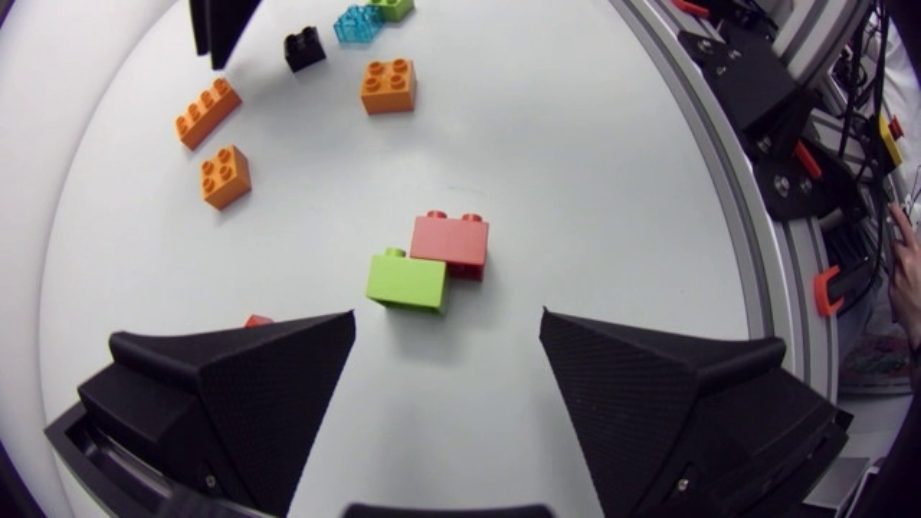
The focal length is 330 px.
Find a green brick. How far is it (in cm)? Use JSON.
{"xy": [405, 279], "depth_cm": 13.0}
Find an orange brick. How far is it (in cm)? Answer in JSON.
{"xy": [219, 101], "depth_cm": 20.7}
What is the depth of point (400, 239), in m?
0.171
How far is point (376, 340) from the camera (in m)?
0.154
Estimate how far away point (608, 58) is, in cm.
21.0
